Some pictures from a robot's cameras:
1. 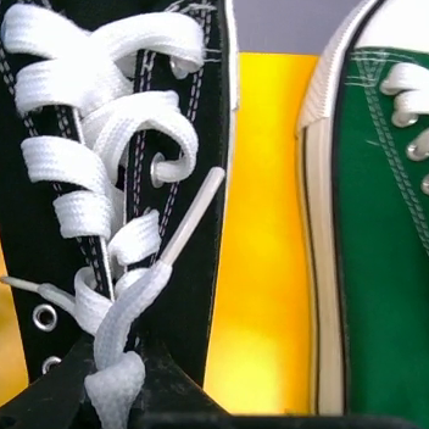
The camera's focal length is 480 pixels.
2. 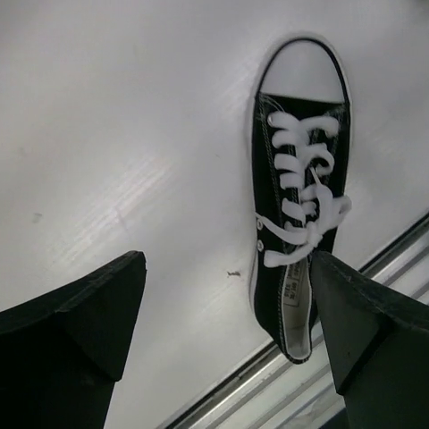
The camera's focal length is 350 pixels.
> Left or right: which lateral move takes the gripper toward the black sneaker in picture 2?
right
